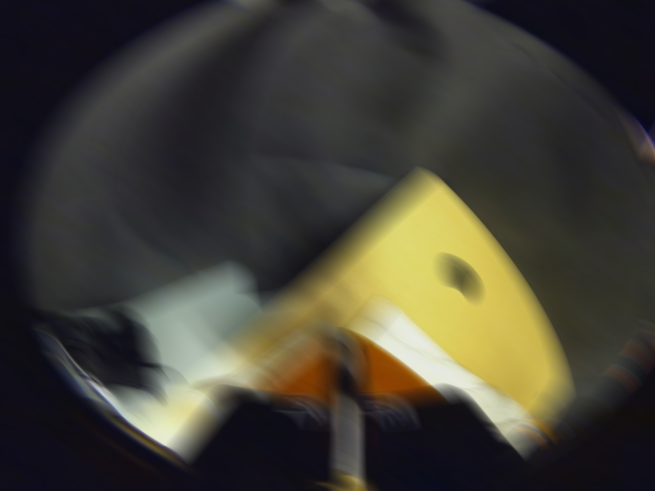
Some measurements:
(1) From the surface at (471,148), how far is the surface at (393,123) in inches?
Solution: 5
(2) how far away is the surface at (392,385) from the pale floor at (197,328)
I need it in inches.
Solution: 39
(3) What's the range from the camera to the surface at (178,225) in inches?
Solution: 16
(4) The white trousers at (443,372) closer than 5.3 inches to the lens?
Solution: no
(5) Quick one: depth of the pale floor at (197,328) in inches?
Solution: 31
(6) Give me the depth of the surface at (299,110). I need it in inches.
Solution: 10
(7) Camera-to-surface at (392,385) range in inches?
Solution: 3
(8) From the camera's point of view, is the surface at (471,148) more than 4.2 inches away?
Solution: yes
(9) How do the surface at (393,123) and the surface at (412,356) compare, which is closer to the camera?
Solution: surface at (412,356)
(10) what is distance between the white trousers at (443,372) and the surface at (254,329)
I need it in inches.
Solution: 33
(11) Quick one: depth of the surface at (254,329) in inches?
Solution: 34
